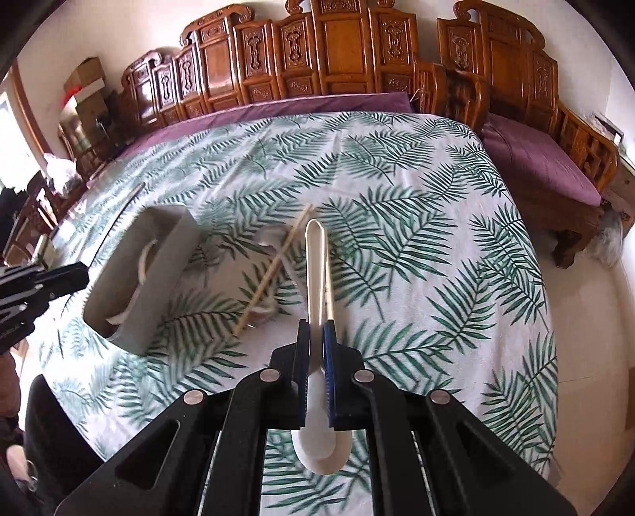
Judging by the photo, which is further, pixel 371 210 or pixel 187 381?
pixel 371 210

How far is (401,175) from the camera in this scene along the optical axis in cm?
34.6

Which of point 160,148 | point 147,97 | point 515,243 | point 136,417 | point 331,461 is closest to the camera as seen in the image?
point 331,461

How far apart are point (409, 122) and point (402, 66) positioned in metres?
0.700

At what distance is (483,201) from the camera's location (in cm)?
29.6

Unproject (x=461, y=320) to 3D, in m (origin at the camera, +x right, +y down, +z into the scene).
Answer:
(0.144, 0.052, 0.208)

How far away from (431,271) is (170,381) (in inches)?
12.22

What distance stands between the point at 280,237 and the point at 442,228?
0.669ft

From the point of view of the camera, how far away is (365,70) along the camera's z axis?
0.851 m

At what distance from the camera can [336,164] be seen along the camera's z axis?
1.258ft

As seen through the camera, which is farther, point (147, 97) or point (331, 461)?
point (147, 97)

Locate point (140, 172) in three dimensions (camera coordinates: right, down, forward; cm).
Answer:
(-53.6, -29.3, 56.2)

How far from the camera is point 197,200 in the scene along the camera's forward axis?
39.0cm

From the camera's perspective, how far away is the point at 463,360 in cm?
18.7

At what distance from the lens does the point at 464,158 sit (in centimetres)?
36.5

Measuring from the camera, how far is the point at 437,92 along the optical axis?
0.460 metres

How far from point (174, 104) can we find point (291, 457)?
181.6 cm

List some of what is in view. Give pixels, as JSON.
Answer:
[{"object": "white plastic spoon", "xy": [316, 270]}]
